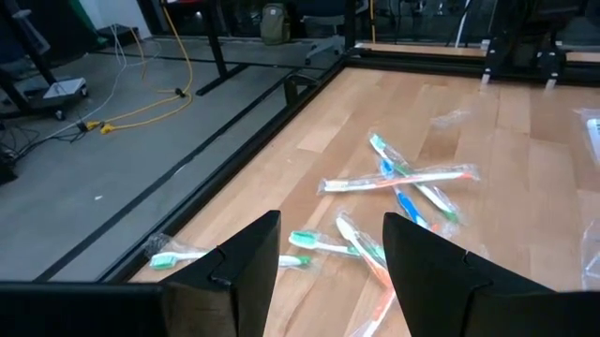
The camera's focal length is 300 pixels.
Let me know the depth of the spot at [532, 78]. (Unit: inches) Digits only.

22.7

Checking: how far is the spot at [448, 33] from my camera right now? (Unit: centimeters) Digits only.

303.9

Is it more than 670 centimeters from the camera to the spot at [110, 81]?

no

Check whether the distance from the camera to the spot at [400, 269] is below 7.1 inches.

yes

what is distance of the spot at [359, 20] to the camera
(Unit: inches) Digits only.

99.1

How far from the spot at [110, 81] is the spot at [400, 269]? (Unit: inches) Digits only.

167.0

